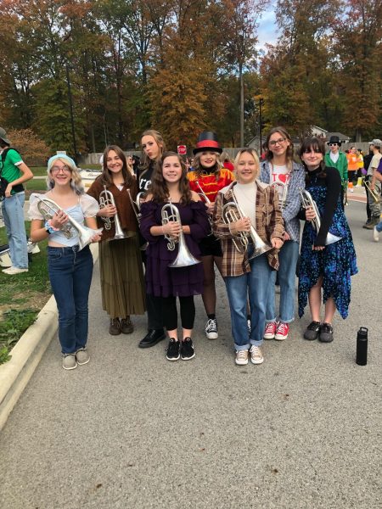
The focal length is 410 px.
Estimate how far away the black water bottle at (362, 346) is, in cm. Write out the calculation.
Endpoints: (362, 326), (361, 366)
Physical size ~ 34.5 cm
Size in the image = sqrt((362 - 361)**2 + (366 - 326)**2) = 40 px
Depth = focal length * physical size / size in the image = 410 * 34.5 / 40 = 353.6 cm
